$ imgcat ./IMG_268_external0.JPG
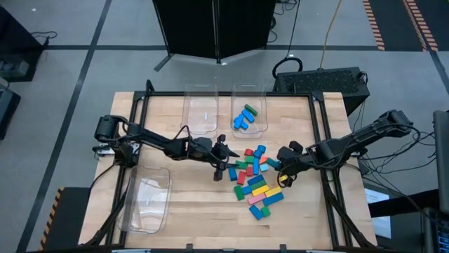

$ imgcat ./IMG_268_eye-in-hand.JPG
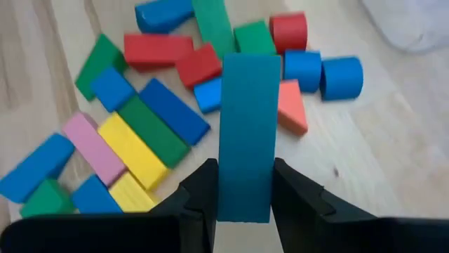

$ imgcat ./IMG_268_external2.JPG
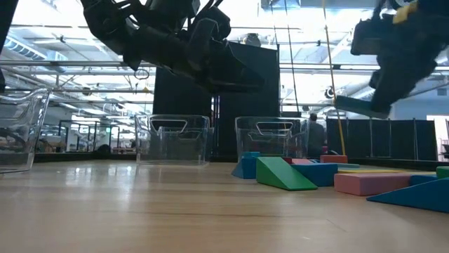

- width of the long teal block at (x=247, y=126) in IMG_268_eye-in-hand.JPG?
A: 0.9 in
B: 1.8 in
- A
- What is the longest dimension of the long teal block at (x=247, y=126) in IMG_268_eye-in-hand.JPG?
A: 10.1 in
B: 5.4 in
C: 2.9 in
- C
